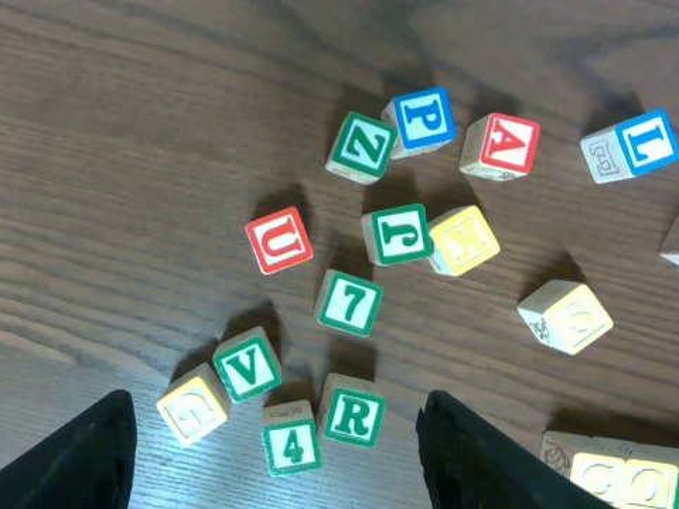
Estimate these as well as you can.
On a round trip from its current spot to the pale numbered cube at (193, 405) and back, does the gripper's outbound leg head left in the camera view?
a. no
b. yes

b

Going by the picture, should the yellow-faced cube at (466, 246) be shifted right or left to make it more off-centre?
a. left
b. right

b

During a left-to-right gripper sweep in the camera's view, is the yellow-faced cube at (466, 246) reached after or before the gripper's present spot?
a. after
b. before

a

